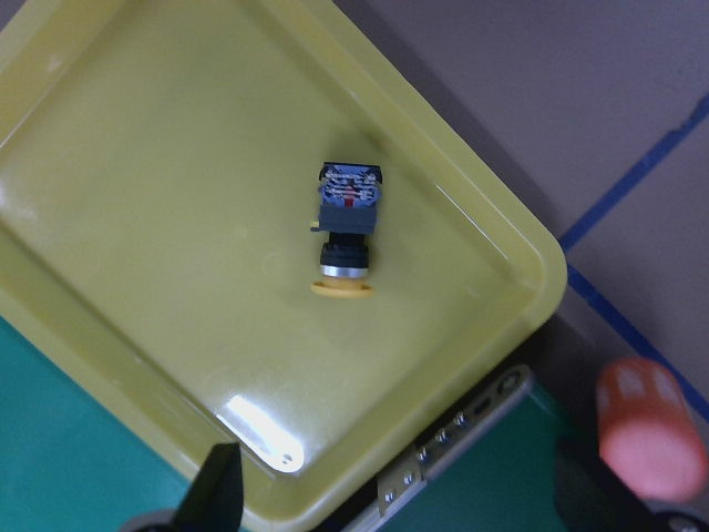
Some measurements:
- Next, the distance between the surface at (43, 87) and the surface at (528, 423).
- 34.3 centimetres
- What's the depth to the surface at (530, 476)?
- 28.0 centimetres
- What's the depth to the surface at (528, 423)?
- 27.6 centimetres
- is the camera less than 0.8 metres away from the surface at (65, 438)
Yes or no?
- Yes
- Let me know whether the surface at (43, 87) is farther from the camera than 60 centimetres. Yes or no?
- No
